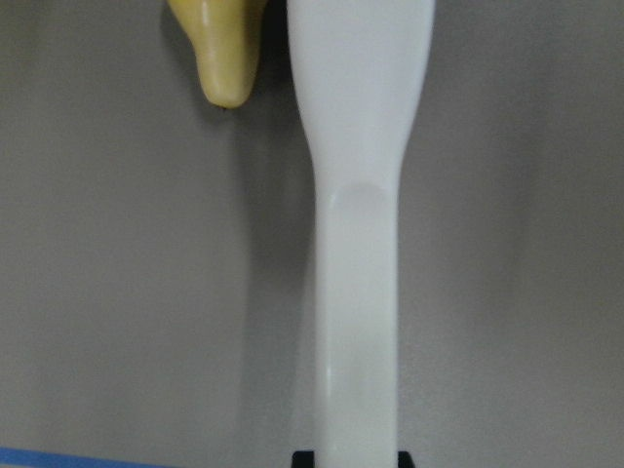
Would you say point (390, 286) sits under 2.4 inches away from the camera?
No
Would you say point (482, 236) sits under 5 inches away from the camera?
No
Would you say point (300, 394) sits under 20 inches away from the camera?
Yes
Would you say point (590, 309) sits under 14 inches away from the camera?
Yes
